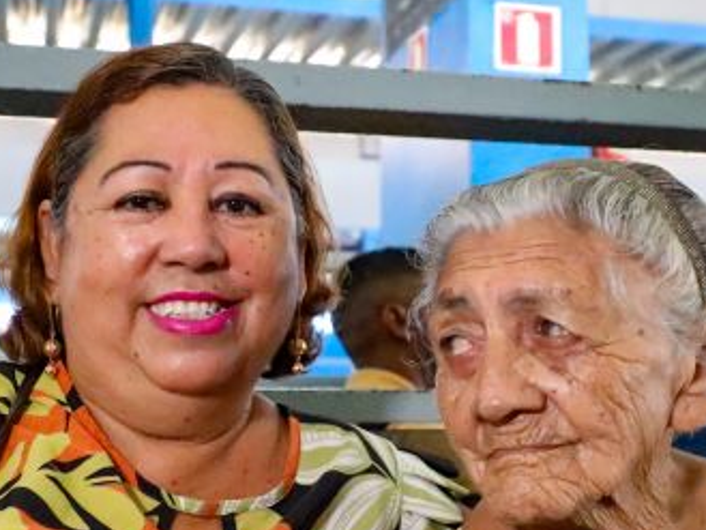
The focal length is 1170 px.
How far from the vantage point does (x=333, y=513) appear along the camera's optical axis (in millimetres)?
1312

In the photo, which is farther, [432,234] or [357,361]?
[357,361]

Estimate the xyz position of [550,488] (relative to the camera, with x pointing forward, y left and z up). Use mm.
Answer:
(1218, -205, -232)

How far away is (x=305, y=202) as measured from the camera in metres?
1.48

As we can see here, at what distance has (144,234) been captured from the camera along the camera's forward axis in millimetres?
1293

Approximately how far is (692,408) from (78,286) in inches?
27.6

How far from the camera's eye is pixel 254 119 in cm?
138

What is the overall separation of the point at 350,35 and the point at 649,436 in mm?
8601

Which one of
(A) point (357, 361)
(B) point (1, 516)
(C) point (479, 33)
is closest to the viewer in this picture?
(B) point (1, 516)

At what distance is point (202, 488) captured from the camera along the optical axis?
1.32 m

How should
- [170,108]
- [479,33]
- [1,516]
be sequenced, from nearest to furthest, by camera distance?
[1,516]
[170,108]
[479,33]

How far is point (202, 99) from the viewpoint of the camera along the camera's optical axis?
135 cm

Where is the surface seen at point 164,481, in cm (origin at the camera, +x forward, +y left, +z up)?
(131, 21, -24)

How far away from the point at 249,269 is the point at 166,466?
0.24m

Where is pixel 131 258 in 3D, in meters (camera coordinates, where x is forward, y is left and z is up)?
(1.29, 0.24, 0.01)

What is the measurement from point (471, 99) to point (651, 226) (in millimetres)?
295

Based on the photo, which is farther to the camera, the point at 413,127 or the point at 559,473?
the point at 413,127

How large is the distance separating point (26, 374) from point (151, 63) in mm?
382

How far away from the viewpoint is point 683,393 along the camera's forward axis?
4.28 feet

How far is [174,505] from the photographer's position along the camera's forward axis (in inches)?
49.3

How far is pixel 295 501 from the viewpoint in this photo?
4.26 ft

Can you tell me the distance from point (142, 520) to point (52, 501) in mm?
94

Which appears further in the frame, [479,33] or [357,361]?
[479,33]
